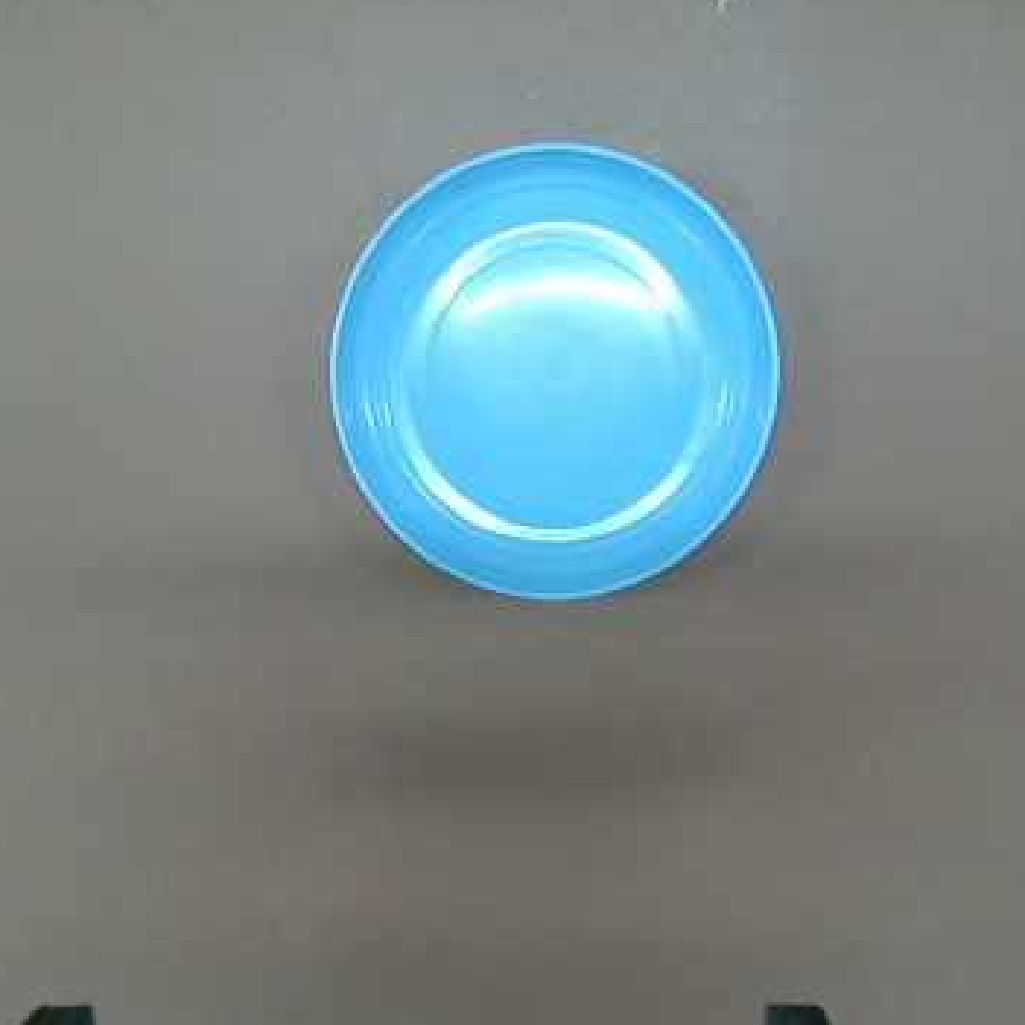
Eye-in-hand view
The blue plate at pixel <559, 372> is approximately 19.7 cm in width.
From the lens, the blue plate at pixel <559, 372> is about 51.6 cm away.
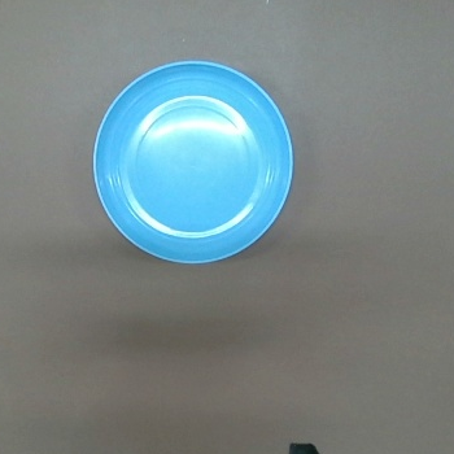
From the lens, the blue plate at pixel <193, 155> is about 51.5 cm away.
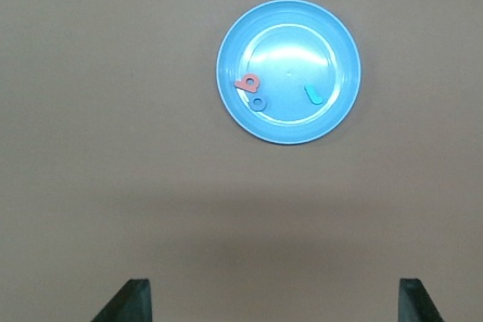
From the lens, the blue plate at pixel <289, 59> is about 59.4 cm away.
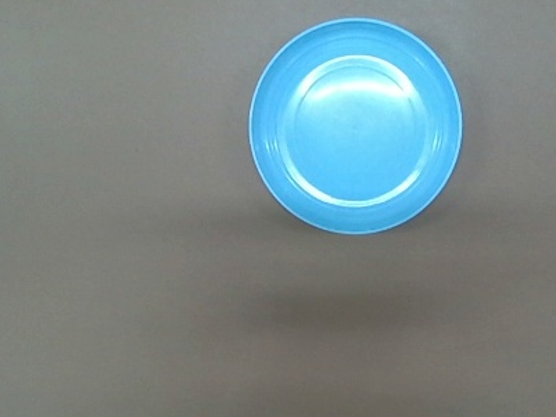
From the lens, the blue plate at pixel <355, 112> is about 51.3 cm away.
